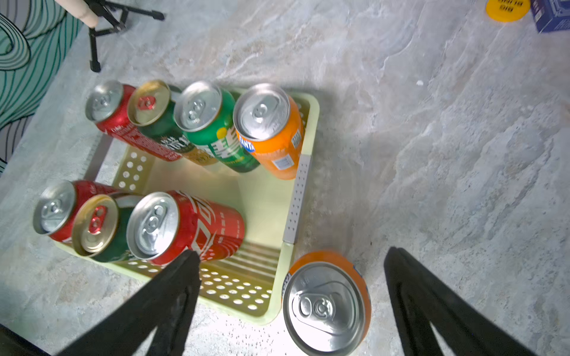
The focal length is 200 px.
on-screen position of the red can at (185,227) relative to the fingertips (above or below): above
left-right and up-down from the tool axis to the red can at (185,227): 9.6 centimeters to the left, 3.4 centimeters down
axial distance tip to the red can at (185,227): 8.0 centimeters
